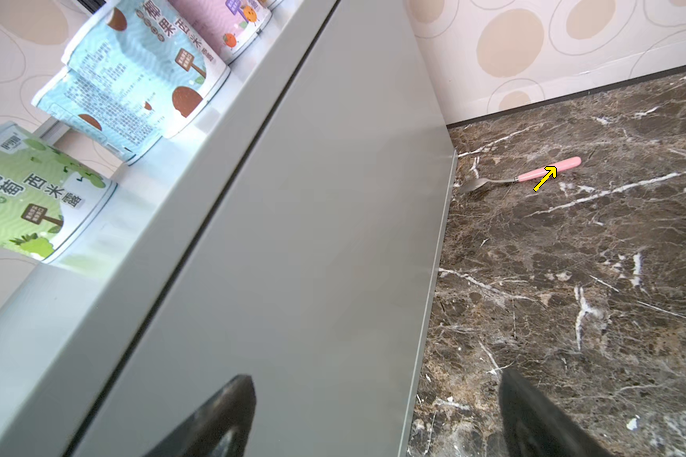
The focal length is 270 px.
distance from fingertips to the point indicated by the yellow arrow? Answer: 0.44 m
